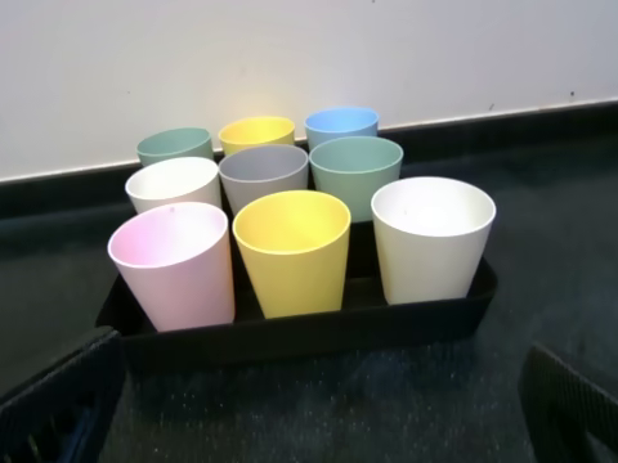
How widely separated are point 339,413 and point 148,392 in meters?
0.122

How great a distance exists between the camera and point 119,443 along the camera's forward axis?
0.771 feet

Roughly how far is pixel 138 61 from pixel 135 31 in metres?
0.027

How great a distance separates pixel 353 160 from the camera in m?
0.369

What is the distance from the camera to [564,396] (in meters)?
0.075

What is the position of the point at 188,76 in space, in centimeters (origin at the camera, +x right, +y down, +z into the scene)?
(-12.4, -16.0, 42.8)

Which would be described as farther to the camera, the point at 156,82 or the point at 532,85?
the point at 532,85

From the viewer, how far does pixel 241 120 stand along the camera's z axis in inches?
17.87

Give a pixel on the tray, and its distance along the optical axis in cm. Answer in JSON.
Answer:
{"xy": [298, 337], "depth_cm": 26.8}

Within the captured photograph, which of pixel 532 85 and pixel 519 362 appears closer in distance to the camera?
pixel 519 362

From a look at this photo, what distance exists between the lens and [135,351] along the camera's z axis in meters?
0.260

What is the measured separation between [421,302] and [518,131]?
1.108 feet

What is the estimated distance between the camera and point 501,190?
0.449 metres

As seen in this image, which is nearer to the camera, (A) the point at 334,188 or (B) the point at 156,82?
(A) the point at 334,188

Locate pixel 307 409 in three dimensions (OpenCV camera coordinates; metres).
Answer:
(-0.001, 0.105, 0.245)

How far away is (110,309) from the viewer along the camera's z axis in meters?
0.280

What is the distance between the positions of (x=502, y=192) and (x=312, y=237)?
25.8cm

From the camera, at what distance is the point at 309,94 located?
17.92 inches
